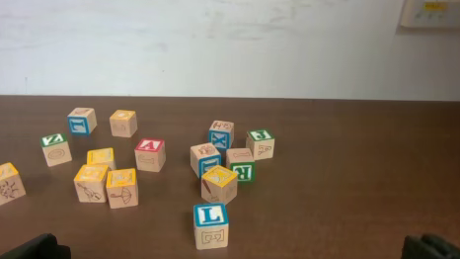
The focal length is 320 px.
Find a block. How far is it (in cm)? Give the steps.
Location: (208, 213)
Edge pixels: (210, 204), (212, 248)
Apparent size = sqrt((212 - 210)^2 + (248 - 204)^2) = 44 px
Real size: about 4.2 cm
Depth = focal length * real size / apparent size = 320 * 4.2 / 44 = 30.5 cm
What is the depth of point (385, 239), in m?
0.32
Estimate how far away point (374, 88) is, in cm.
62.8
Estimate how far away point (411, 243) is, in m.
0.08
